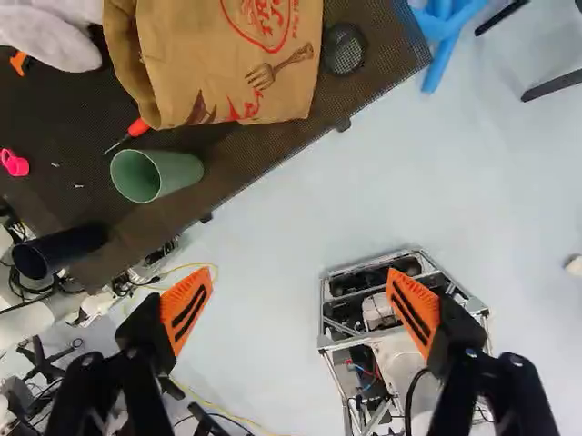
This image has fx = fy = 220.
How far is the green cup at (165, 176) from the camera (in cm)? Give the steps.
Real size ≈ 17.0 cm
Opposite edges: (110, 175), (201, 178)
Size in pixels = √((201 − 110)² + (178 − 175)²) = 91 px
Depth = focal length × real size ÷ size in pixels = 220 × 17.0 ÷ 91 = 41.1 cm
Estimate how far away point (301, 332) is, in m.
1.412
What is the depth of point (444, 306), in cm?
12.7
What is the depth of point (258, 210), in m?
1.195
